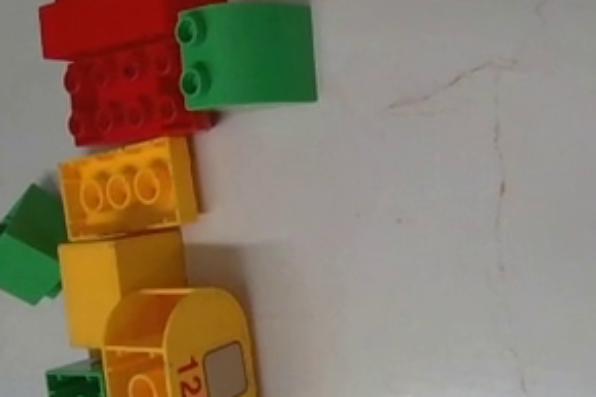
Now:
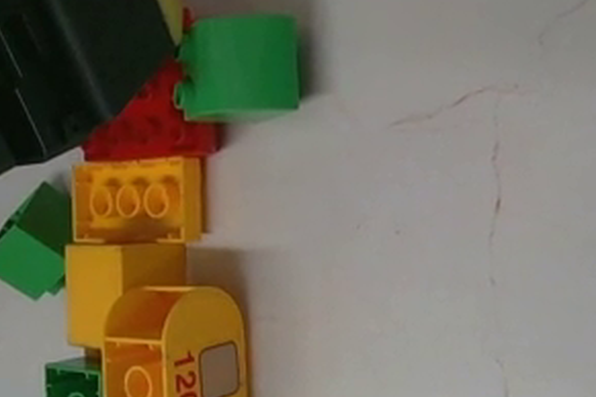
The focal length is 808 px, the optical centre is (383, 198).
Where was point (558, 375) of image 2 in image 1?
[575, 363]
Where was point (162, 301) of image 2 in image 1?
[162, 305]
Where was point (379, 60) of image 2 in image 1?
[369, 40]
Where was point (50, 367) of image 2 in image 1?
[50, 374]
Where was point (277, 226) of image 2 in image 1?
[274, 219]
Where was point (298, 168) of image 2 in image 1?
[291, 159]
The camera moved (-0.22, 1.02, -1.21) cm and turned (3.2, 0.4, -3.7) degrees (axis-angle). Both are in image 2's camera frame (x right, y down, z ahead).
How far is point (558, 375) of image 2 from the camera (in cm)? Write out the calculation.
Match in image 1: (575, 363)
Lens distortion: small
With the camera's turn undone = (575, 363) rotated by (-3.2, -0.4, 3.7) degrees = (559, 422)
Disparity in y = 422 − 375 = 47 px
Pixels from centre = 422 − 198 = 224 px
Depth = (focal length × move down − pixels from centre × move ahead) ÷ disparity = (808 × 1.02 − 224 × (-1.21)) ÷ 47 = (824.16 − (-271.04)) ÷ 47 = 1095.2 ÷ 47 = 23.3 cm
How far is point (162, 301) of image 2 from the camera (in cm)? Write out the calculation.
Match in image 1: (162, 305)
Lens distortion: small
With the camera's turn undone = (162, 305) rotated by (-3.2, -0.4, 3.7) degrees = (146, 337)
Disparity in y = 337 − 301 = 36 px
Pixels from centre = 337 − 198 = 139 px
Depth = (focal length × move down − pixels from centre × move ahead) ÷ disparity = (808 × 1.02 − 139 × (-1.21)) ÷ 36 = (824.16 − (-168.19)) ÷ 36 = 992.35 ÷ 36 = 27.6 cm
